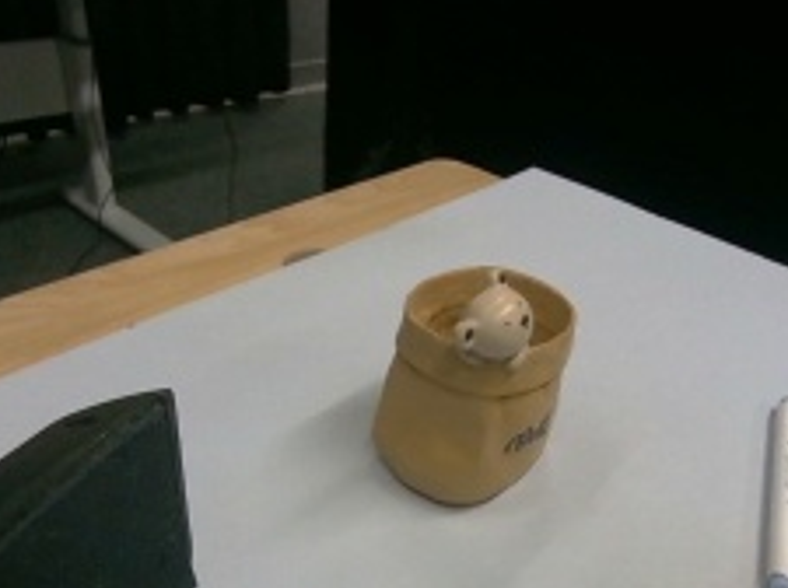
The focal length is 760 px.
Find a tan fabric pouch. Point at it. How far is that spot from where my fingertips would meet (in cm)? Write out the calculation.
Where the fingertips would meet: at (551, 443), depth: about 11.4 cm
Tan fabric pouch: at (464, 418), depth: about 30.6 cm
Forward = object depth - fingertip depth = 30.6 - 11.4 = 19.2 cm
Right of the fingertips: about -1.9 cm
Down from the fingertips: about 0.2 cm
Distance = sqrt(forward^2 + right^2 + down^2) = sqrt(19.2^2 + (-1.9)^2 + 0.2^2) = 19.3 cm
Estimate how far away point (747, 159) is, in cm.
115.8
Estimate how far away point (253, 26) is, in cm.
237.5
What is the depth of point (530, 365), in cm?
30.1
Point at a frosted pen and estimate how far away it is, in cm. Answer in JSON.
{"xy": [782, 505], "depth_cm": 34.8}
